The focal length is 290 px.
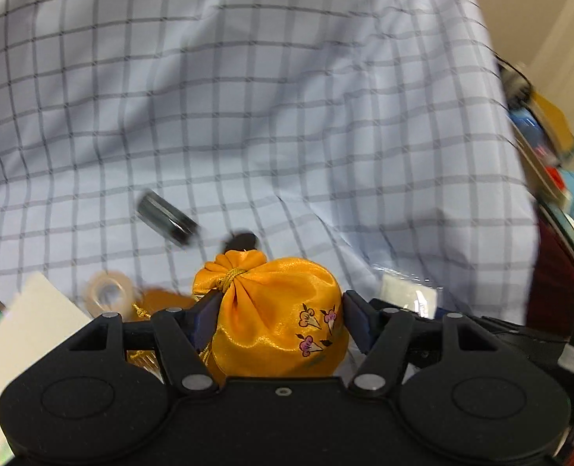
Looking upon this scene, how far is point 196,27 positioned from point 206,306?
0.25 meters

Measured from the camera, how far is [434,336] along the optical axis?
8.3 cm

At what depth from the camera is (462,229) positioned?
23.2 centimetres

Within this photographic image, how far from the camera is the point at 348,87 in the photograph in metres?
0.31

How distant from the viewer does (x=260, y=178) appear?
350 mm

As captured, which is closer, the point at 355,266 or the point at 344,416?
the point at 344,416

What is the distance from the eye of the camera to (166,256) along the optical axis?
0.27 metres

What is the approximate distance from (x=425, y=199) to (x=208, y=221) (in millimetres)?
225

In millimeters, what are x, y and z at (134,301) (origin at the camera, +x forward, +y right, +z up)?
(217, -128, -58)

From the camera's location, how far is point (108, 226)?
267 millimetres

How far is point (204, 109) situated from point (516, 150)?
1.063 feet

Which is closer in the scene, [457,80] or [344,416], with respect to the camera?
[344,416]

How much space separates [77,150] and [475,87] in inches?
17.08

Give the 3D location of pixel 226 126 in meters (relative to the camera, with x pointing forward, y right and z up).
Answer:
(0.310, -0.069, 0.120)

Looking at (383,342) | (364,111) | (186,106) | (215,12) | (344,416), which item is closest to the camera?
(344,416)

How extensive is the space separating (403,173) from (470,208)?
80mm

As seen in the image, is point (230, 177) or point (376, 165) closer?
point (376, 165)

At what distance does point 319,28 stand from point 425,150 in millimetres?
168

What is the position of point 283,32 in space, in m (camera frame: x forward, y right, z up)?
(0.244, -0.003, 0.202)

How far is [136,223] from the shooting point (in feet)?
0.92

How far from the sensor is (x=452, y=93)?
0.772 feet

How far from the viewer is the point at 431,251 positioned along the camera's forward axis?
276mm

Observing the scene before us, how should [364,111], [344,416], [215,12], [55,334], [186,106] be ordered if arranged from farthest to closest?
[364,111] > [186,106] > [215,12] > [55,334] > [344,416]
